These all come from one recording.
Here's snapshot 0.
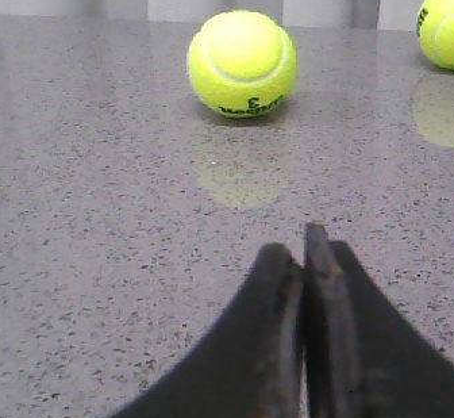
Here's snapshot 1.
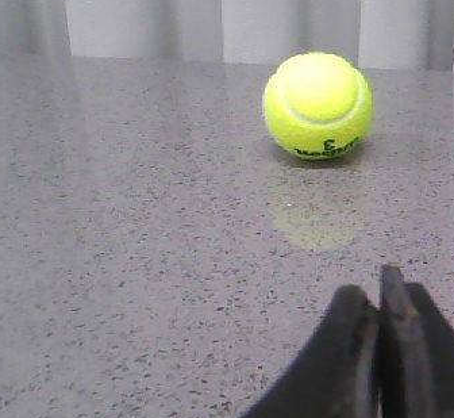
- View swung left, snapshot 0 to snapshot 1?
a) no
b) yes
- b
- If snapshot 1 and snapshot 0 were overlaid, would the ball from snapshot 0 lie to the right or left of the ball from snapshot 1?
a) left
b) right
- a
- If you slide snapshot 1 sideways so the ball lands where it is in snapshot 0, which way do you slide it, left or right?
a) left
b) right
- a
